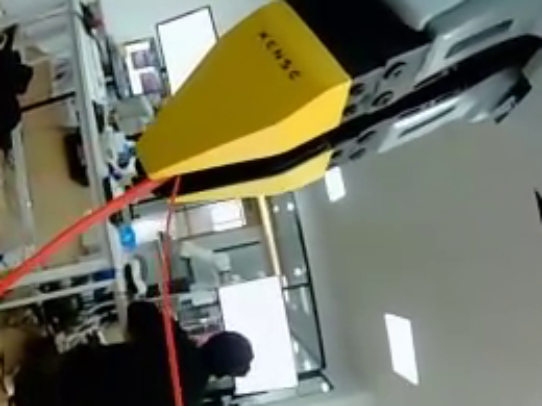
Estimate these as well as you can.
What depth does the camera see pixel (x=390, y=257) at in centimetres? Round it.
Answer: 376
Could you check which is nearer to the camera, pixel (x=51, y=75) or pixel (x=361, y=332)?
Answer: pixel (x=51, y=75)
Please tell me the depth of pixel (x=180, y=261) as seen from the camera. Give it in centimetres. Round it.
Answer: 332
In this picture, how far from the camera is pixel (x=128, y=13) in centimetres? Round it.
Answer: 339
